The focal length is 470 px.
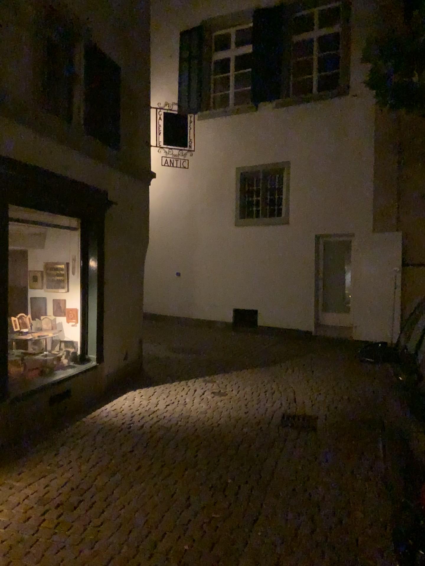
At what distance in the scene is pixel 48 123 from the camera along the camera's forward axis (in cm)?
447

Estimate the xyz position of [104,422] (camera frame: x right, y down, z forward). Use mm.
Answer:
(-1036, 1403, 4543)

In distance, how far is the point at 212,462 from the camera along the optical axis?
3.87 m

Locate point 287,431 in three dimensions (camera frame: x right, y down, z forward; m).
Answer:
(0.74, 1.51, 4.60)

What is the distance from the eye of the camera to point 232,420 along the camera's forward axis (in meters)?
4.78

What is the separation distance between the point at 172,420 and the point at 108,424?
622mm

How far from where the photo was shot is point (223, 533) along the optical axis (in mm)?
2852

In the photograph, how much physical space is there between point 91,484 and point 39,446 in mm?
819

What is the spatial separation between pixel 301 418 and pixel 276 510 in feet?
6.20

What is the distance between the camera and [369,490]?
3404mm

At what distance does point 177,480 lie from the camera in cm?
352

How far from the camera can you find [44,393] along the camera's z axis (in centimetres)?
454

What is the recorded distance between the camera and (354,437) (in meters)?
4.42

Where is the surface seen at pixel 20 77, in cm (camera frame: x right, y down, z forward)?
(-163, -170, 402)

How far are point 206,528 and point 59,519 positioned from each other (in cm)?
90

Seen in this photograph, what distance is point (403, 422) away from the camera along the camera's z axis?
2.16 m
